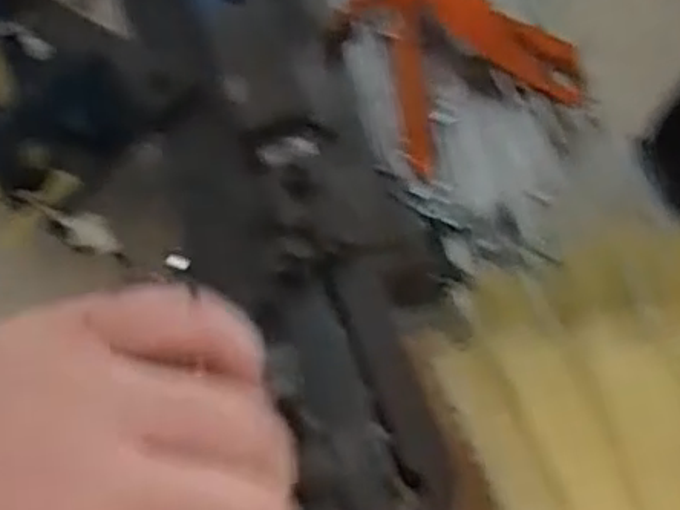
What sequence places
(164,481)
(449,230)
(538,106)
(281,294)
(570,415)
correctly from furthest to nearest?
(538,106) > (449,230) > (570,415) > (281,294) > (164,481)

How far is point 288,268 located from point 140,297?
3.41 inches

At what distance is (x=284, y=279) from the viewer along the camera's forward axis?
28.9cm

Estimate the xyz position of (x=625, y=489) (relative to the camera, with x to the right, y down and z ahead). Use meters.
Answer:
(0.101, 0.083, 0.310)

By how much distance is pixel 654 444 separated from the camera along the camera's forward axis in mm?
302

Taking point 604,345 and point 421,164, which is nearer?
point 604,345

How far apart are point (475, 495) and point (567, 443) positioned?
4.1 centimetres

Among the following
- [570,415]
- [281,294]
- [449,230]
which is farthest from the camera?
[449,230]

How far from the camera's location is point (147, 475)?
7.28 inches

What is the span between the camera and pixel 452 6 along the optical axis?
511 mm

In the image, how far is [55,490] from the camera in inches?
7.16

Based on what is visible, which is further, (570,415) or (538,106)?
(538,106)

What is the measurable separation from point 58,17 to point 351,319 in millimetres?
306

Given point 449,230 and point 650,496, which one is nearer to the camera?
point 650,496

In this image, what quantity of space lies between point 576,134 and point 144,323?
0.344 metres

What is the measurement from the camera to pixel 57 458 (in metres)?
0.184

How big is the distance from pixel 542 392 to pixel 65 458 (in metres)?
0.192

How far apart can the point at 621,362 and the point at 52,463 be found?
7.79 inches

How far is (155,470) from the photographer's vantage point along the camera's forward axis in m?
0.185

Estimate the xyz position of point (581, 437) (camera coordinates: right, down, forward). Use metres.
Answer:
(0.088, 0.066, 0.318)

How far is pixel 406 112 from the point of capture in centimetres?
46.3

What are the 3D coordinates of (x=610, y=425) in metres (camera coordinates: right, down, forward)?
(0.096, 0.060, 0.311)

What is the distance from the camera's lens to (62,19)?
49.4 cm
